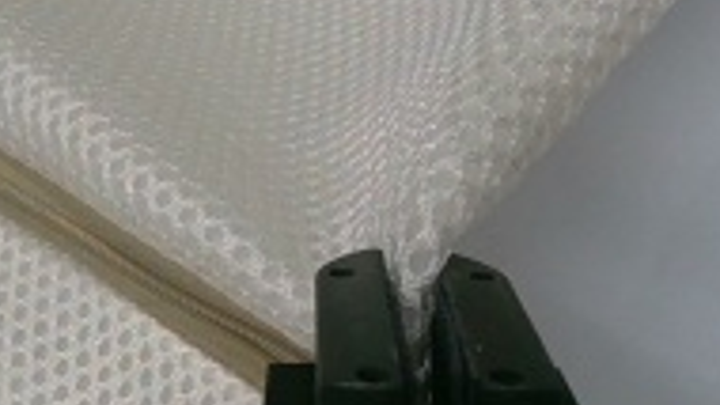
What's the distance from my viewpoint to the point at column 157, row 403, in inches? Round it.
Around 5 inches
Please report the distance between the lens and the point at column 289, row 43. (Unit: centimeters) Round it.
Around 19 centimeters
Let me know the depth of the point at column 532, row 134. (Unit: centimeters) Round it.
Around 12 centimeters
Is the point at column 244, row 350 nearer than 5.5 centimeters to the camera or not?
No
